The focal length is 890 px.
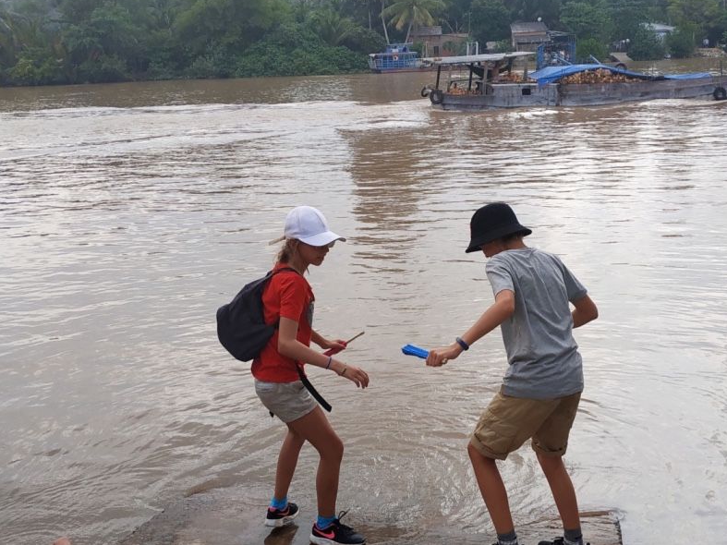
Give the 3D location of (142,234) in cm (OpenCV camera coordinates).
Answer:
(-271, -47, 1125)

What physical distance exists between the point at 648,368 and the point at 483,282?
248 cm

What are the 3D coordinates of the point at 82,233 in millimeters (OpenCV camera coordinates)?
(-3515, -493, 11533)

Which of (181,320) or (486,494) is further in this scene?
(181,320)

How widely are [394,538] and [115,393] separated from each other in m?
2.81

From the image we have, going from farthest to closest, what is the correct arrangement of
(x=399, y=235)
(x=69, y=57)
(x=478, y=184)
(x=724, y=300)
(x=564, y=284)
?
1. (x=69, y=57)
2. (x=478, y=184)
3. (x=399, y=235)
4. (x=724, y=300)
5. (x=564, y=284)

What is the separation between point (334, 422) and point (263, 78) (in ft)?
203

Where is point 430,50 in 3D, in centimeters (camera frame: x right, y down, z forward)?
(555, -1821, 7251)

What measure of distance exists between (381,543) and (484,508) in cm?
64

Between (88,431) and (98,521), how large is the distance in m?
1.14

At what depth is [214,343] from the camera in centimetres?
679

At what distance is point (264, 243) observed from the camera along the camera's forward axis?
10.2m

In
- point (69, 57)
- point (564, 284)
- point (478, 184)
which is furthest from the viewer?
point (69, 57)

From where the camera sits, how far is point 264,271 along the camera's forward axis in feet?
29.4

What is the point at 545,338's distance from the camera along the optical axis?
10.3 feet

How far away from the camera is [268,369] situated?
348 centimetres

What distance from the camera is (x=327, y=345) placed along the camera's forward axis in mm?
3692

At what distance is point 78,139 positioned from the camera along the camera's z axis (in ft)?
86.4

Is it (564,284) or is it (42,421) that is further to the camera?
(42,421)

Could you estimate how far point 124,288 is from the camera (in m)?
8.55

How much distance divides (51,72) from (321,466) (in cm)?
6814

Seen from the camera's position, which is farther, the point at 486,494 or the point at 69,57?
the point at 69,57

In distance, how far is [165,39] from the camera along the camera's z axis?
6920 cm
